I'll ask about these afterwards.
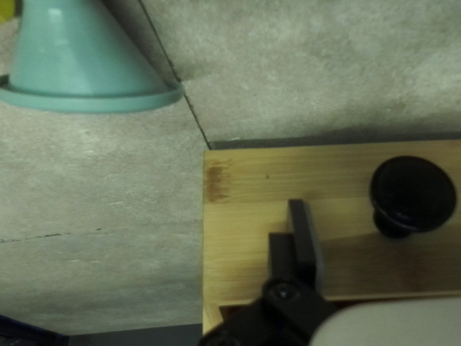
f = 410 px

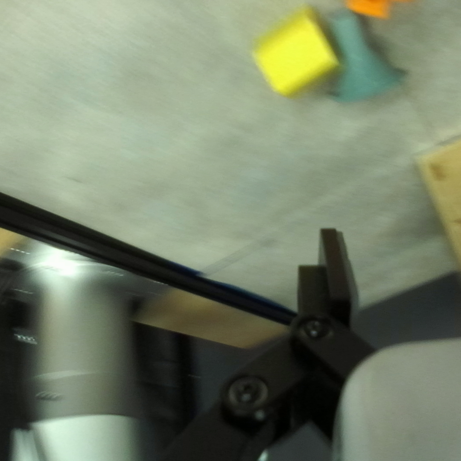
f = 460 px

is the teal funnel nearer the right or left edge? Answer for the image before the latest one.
left

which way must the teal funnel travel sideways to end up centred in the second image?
left

